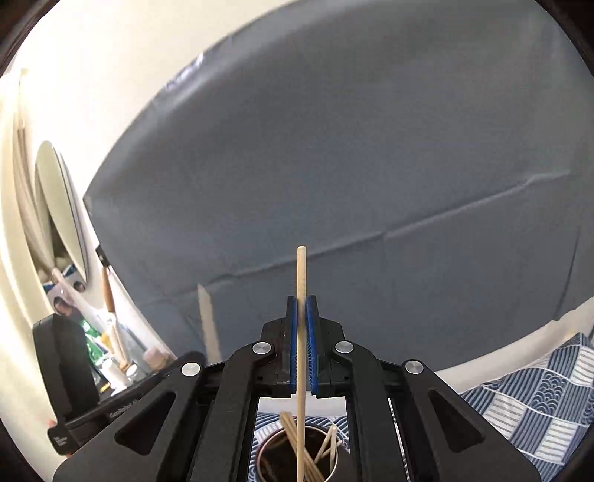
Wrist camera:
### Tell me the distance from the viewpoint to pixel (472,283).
approx. 230 mm

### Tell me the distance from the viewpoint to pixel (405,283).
approx. 254 mm

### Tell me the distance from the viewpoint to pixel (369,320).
approx. 291 mm

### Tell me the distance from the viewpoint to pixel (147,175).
approx. 287 mm

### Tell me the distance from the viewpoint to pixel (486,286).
approx. 226 mm

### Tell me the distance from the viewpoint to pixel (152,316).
approx. 457 mm

